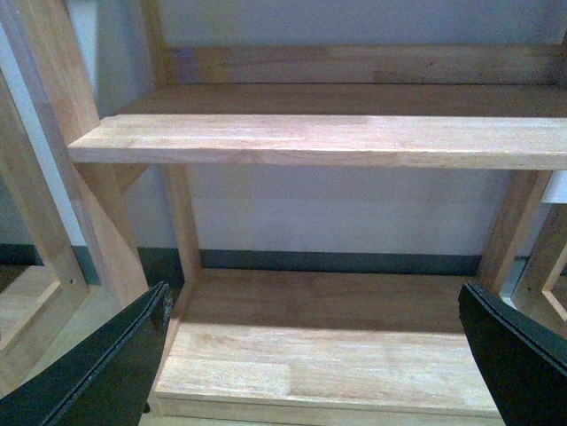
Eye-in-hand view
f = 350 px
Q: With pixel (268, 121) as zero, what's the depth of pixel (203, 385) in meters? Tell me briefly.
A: The extra depth of pixel (203, 385) over pixel (268, 121) is 0.168 meters.
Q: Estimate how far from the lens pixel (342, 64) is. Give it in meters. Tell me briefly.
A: Pixel (342, 64) is at a depth of 0.539 meters.
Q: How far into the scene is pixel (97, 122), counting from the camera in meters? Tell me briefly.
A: Pixel (97, 122) is at a depth of 0.378 meters.
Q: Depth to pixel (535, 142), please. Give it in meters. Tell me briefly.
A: Pixel (535, 142) has a depth from the camera of 0.330 meters.
